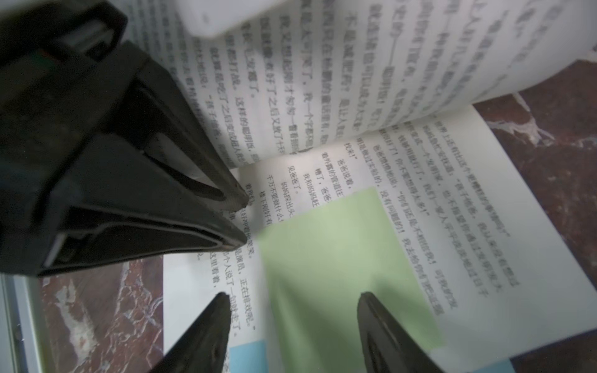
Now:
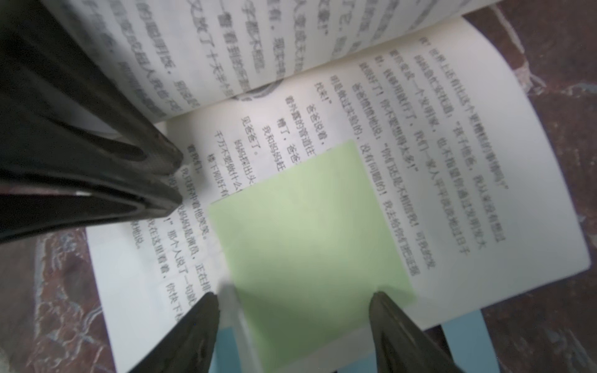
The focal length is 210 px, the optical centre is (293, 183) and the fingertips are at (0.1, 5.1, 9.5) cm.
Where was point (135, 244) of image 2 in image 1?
[196, 256]
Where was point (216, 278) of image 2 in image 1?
[256, 292]
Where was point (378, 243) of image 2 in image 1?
[400, 277]
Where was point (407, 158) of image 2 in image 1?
[419, 204]
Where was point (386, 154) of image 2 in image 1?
[401, 199]
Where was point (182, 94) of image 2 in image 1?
[249, 151]
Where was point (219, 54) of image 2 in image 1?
[281, 124]
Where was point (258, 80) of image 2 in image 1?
[306, 143]
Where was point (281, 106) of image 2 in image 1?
[318, 159]
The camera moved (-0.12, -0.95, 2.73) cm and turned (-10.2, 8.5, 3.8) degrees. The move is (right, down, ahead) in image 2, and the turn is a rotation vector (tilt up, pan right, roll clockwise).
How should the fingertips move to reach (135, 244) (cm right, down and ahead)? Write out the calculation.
In image 1: (196, 256)
Lens distortion: small
With the camera's turn undone = (196, 256) rotated by (10.2, -8.5, -3.8) degrees = (165, 228)
Shift in x = 165 - 135 = 30 px
Pixels from centre = 165 - 293 = -128 px
Depth = (focal length × move right - pixels from centre × move ahead) / shift = (210 × (-0.12) - (-128) × 2.73) / 30 = (-25.2 - (-349.44)) / 30 = 324.24 / 30 = 10.8 cm
Right of the camera ≈ -8.2 cm
Down from the camera ≈ 2.9 cm
From the fingertips = (right, down, depth) - fingertips = (-8.2, 2.9, 10.8) - (0.1, 5.1, 9.5) = (-8.3, -2.2, 1.3) cm
Between the fingers? no
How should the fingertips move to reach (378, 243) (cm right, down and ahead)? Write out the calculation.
In image 1: (400, 277)
Lens distortion: small, but non-square pixels can throw off triangulation
Estimated depth ≈ 10.5 cm
Right of the camera ≈ 4.3 cm
Down from the camera ≈ 2.8 cm
From the fingertips = (right, down, depth) - fingertips = (4.3, 2.8, 10.5) - (0.1, 5.1, 9.5) = (4.2, -2.3, 1.0) cm
Between the fingers? no
